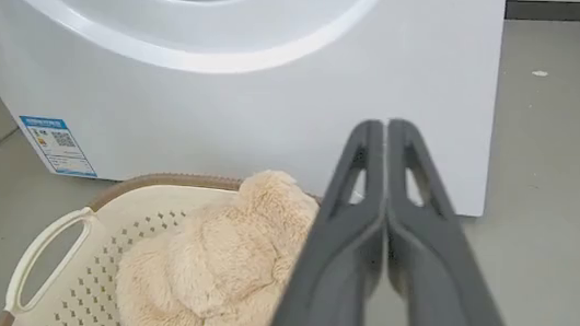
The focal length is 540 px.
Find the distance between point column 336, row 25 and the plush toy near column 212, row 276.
25.7 centimetres
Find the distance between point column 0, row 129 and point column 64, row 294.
54.4 centimetres
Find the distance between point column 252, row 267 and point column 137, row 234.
17.0 centimetres
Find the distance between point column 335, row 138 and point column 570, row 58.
53.9 centimetres
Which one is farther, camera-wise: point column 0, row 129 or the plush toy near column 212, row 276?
point column 0, row 129
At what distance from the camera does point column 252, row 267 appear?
51.5 centimetres
